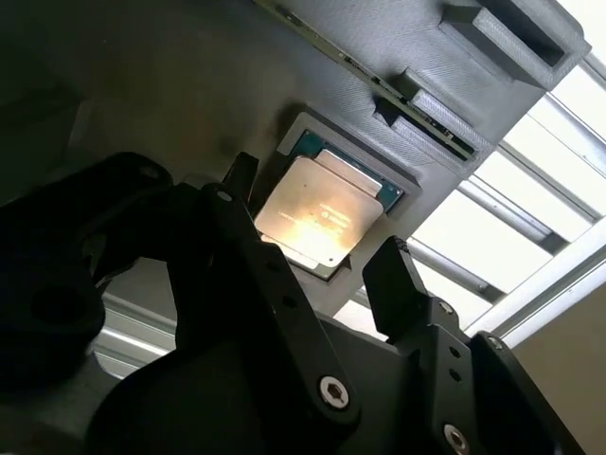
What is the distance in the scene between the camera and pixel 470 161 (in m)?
0.127

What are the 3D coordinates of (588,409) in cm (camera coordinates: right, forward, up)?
(21.6, 28.0, -13.8)

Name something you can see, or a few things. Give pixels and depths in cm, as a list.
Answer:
- cpu [317, 213]: 14.8 cm

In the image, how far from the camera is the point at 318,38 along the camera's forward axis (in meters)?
0.127

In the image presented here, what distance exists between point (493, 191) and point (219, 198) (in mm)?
126

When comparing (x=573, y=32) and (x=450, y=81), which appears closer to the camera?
(x=573, y=32)

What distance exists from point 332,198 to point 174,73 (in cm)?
7.4

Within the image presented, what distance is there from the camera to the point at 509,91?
0.450 ft

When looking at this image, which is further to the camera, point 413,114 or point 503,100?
point 503,100

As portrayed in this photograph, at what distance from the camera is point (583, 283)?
196 millimetres

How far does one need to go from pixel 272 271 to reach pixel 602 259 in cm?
19.0

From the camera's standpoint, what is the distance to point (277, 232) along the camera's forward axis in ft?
0.502

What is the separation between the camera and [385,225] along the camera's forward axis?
0.164 metres

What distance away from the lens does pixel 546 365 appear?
0.244 meters

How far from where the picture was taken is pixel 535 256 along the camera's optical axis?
0.188m

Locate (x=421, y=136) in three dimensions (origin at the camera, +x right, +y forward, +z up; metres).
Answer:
(0.039, 0.123, 0.029)

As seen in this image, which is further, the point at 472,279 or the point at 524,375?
the point at 472,279

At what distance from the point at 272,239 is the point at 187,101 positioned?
62 millimetres
